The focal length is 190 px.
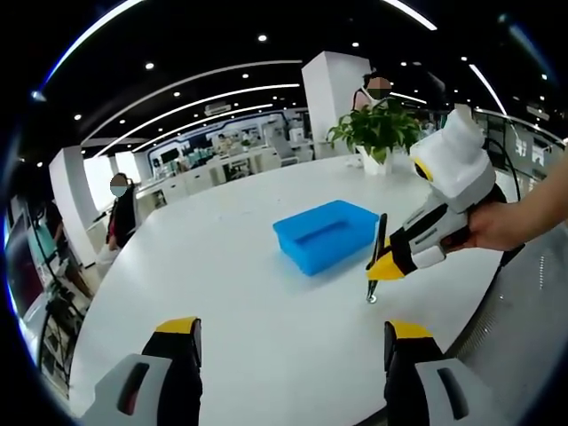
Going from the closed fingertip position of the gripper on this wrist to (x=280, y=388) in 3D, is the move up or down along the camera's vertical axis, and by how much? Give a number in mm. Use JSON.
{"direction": "down", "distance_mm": 113}

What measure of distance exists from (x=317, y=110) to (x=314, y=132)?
480 millimetres

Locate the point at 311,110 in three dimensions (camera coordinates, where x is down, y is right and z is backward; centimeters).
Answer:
(-228.9, 34.3, -306.2)

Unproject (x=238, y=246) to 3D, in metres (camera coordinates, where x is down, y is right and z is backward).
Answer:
(0.038, -0.127, -0.415)

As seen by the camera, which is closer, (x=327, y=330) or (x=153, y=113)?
(x=327, y=330)

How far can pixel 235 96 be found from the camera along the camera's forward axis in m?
3.914

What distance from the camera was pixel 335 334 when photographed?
0.660 ft

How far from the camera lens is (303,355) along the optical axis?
183 millimetres

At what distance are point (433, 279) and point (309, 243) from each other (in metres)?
0.244

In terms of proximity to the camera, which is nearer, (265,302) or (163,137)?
(265,302)

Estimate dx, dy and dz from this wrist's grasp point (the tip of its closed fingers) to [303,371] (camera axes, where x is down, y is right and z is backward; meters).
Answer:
(0.098, 0.006, -0.049)

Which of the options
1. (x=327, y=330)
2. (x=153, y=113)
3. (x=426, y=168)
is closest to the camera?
(x=426, y=168)

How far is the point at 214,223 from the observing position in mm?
554

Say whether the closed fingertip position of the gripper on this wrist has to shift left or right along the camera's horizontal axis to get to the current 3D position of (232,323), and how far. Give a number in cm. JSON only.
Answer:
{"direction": "left", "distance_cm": 9.1}

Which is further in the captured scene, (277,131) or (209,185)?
(277,131)

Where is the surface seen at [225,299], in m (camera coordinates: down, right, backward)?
(0.114, -0.112, -0.278)

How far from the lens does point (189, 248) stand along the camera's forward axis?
1.442 ft

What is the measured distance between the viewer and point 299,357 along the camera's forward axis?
18.1 centimetres

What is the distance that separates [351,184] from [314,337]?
58.3 cm

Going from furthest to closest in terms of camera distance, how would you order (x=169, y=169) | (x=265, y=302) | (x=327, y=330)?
(x=169, y=169) → (x=265, y=302) → (x=327, y=330)

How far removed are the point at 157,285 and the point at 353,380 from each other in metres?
0.413

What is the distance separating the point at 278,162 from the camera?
8.410 ft

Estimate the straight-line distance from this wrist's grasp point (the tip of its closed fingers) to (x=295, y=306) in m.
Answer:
0.143

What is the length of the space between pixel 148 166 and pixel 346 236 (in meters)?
6.519

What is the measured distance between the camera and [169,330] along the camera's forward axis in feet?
0.236

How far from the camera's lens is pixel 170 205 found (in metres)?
0.912

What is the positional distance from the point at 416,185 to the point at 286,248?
1.847 feet
